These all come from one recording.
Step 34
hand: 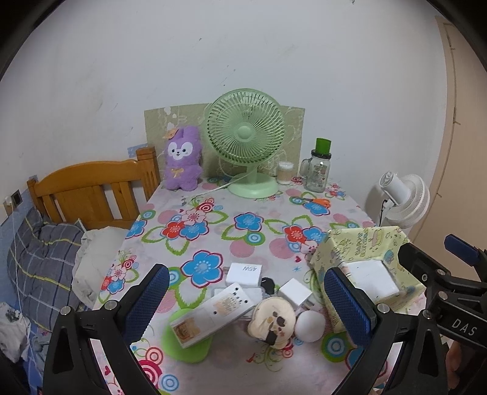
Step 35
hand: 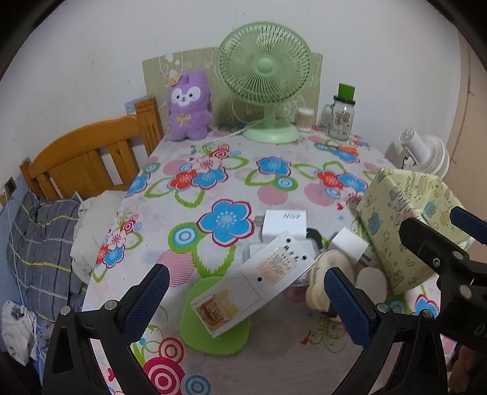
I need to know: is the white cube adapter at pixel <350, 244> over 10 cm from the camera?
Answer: Yes.
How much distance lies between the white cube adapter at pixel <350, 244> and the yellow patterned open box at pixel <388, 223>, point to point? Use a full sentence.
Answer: As the crow flies, the white cube adapter at pixel <350, 244> to the yellow patterned open box at pixel <388, 223> is 6.5 cm.
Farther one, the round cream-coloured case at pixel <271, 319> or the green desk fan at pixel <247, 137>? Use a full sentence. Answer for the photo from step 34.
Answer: Out of the round cream-coloured case at pixel <271, 319> and the green desk fan at pixel <247, 137>, the one further from the camera is the green desk fan.
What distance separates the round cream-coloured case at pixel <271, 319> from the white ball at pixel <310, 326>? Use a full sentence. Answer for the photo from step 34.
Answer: The actual distance between the round cream-coloured case at pixel <271, 319> and the white ball at pixel <310, 326> is close to 6.3 cm.
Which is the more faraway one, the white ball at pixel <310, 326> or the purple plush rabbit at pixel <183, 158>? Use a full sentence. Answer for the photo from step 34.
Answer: Between the white ball at pixel <310, 326> and the purple plush rabbit at pixel <183, 158>, the more distant from the lens is the purple plush rabbit.
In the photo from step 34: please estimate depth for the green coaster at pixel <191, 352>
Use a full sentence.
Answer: In camera coordinates, the green coaster at pixel <191, 352> has a depth of 20.0 cm.
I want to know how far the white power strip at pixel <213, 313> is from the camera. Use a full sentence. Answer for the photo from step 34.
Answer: Judging by eye, the white power strip at pixel <213, 313> is 22.1 cm from the camera.
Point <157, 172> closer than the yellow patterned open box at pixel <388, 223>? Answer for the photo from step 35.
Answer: No.
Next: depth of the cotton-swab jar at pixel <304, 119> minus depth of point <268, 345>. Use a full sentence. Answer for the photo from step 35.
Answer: Measured from the camera, the cotton-swab jar at pixel <304, 119> sits behind point <268, 345> by 36.8 cm.
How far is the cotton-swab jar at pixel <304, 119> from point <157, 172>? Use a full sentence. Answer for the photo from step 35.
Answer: The segment joining the cotton-swab jar at pixel <304, 119> and point <157, 172> has a length of 45.9 cm.
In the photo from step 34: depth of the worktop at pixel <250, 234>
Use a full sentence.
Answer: The range from the camera to the worktop at pixel <250, 234> is 43.5 cm.
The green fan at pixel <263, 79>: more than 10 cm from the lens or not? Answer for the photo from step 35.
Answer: Yes.
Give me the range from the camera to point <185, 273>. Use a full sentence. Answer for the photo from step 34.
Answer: The depth at point <185, 273> is 33.1 cm.
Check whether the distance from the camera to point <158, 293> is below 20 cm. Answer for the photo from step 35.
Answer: Yes.
